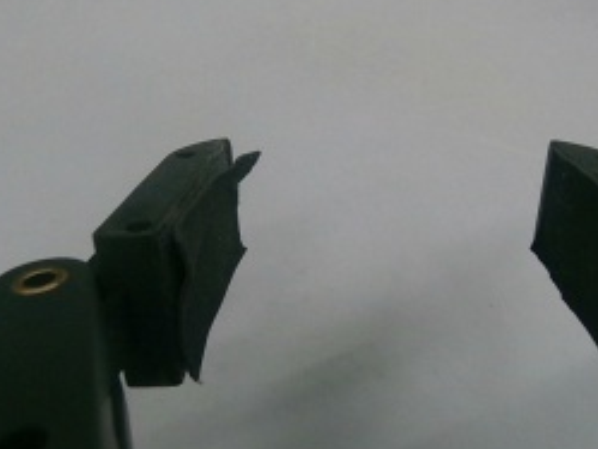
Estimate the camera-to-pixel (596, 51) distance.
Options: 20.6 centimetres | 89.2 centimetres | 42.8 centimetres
20.6 centimetres
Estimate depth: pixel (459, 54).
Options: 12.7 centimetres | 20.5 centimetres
20.5 centimetres
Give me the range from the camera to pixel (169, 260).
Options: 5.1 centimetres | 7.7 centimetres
7.7 centimetres
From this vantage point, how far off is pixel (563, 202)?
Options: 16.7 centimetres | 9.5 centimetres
9.5 centimetres
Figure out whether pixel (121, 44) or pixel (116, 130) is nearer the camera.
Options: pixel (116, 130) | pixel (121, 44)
pixel (116, 130)
